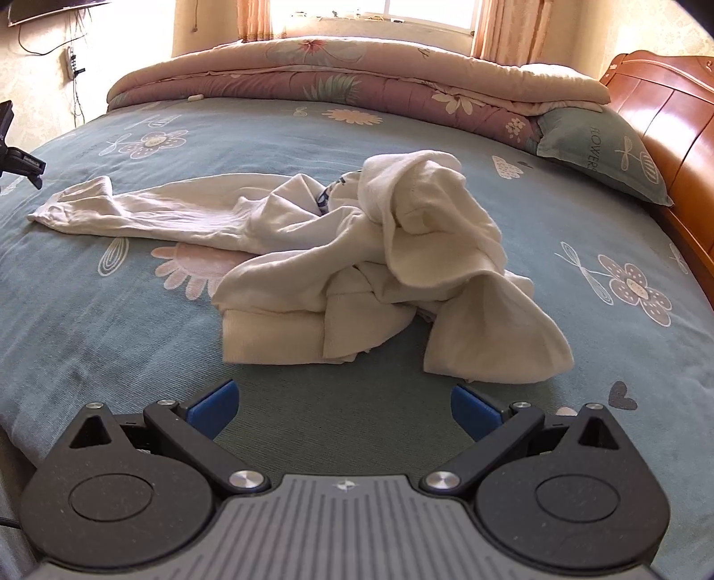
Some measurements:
- Can you tell how far the spot at pixel column 110, row 89 is from the camera, in cm? Round it. Write numbers in words.
- Ninety-seven centimetres
- From where the camera stands, is the spot at pixel column 353, row 145 or the bed @ column 111, row 321 closer?
- The bed @ column 111, row 321
- the spot at pixel column 425, row 31 vs the spot at pixel column 318, row 376, which is further away
- The spot at pixel column 425, row 31
- Estimate how far from the lens the spot at pixel column 462, row 399 is. Report lengths in cm. Round it. Write numbers in words.
- Twelve centimetres
- what depth is the spot at pixel column 113, row 189 at
Report lengths in cm. Round it. Write numbers in words.
- Forty-one centimetres
- What is the true 3D distance from the bed @ column 111, row 321 to the spot at pixel column 425, row 31, in cm? Round it. Write numbers in words.
- Two hundred fifty-two centimetres
